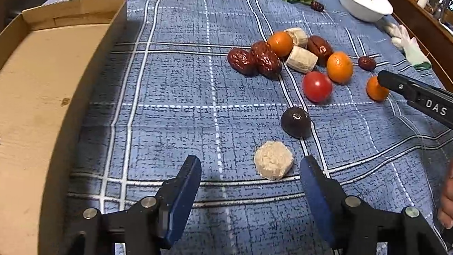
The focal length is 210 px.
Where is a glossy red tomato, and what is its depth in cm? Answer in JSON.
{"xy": [316, 84], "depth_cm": 19.5}
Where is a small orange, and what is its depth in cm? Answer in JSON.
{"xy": [338, 64], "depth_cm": 22.0}
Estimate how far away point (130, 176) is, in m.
0.122
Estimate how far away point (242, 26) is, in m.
0.265
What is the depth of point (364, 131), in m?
0.196
